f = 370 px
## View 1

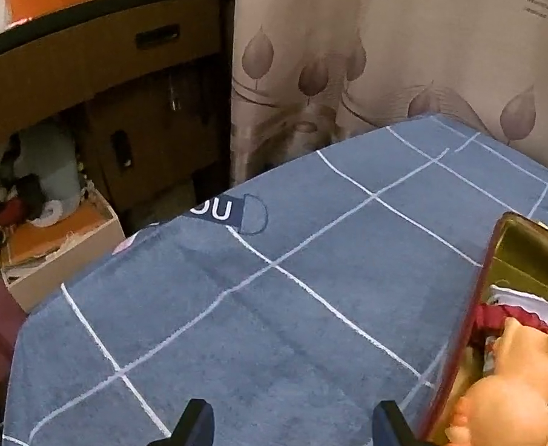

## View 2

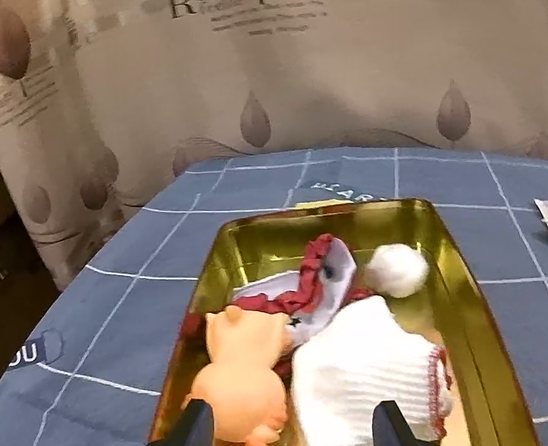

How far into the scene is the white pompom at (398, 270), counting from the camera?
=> Roughly 24.9 cm.
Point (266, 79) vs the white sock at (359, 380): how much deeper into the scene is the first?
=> Roughly 34.6 cm.
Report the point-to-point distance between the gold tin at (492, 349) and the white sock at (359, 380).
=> Roughly 7.4 cm.
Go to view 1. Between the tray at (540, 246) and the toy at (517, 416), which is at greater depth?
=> The tray.
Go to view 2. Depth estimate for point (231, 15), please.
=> Roughly 46.3 cm.
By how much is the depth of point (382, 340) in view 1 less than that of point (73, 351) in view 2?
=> 7.2 cm.
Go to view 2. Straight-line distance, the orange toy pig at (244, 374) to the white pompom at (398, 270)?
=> Roughly 13.4 cm.
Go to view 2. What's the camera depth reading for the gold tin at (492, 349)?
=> Roughly 16.0 cm.
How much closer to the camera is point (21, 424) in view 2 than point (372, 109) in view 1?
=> 35.7 cm.
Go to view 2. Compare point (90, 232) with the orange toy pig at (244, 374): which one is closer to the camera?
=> The orange toy pig at (244, 374).
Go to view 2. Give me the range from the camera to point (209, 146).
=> Roughly 59.9 cm.
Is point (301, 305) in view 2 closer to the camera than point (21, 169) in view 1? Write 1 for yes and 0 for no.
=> 1
